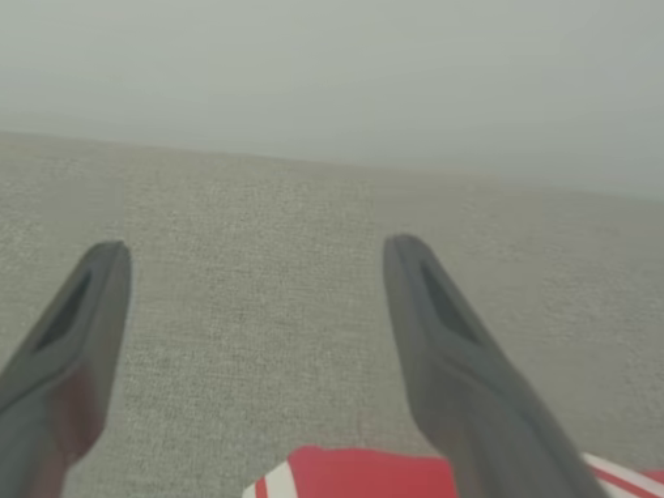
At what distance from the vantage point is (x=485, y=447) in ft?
0.234

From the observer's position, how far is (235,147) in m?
0.621

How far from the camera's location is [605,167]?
0.652 metres

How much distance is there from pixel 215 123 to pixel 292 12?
13.0cm

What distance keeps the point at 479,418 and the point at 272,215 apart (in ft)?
1.012

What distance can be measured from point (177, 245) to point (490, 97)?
37.9 cm

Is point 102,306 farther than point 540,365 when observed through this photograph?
No

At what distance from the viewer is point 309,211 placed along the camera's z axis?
38.6 cm

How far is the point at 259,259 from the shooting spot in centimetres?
33.8

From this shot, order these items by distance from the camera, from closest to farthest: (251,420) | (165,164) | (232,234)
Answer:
1. (251,420)
2. (232,234)
3. (165,164)

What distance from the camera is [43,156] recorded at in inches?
16.17

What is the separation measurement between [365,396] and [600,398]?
10.5cm

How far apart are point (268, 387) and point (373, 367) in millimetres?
48

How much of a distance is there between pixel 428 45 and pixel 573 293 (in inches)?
11.95

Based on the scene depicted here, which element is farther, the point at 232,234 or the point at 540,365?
the point at 232,234

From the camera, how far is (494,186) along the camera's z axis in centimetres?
44.9

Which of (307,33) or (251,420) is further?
(307,33)

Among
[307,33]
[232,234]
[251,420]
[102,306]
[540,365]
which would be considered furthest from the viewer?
[307,33]

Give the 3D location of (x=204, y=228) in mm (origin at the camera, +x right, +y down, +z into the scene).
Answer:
(-72, -12, 354)

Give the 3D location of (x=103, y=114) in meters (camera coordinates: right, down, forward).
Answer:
(-0.220, -0.130, 0.598)

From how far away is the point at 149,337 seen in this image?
281mm

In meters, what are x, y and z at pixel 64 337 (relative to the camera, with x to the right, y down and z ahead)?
(-0.035, 0.012, 0.082)

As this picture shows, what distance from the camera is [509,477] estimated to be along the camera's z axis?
6.8 centimetres
